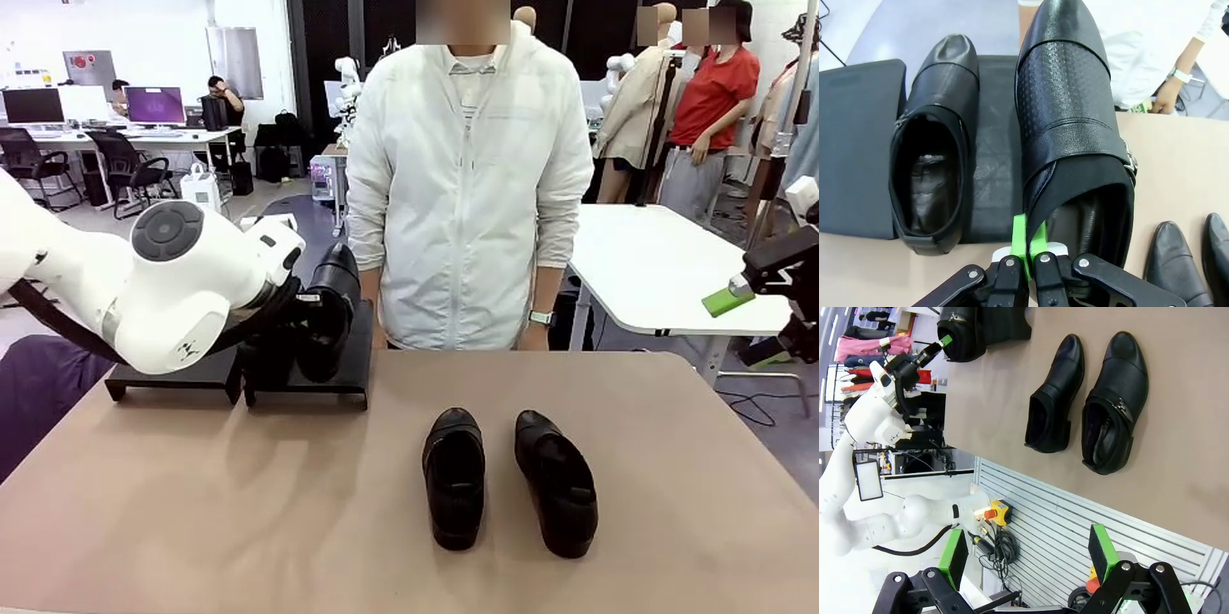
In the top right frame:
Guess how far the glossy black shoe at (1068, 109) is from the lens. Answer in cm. about 13.3 centimeters
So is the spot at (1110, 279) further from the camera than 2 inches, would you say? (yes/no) yes
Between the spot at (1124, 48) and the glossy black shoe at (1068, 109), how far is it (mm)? about 355 millimeters
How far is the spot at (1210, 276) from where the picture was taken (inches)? about 12.0 inches
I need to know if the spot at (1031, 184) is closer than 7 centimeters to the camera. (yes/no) no
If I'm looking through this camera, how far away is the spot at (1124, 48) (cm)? about 39.8 centimeters
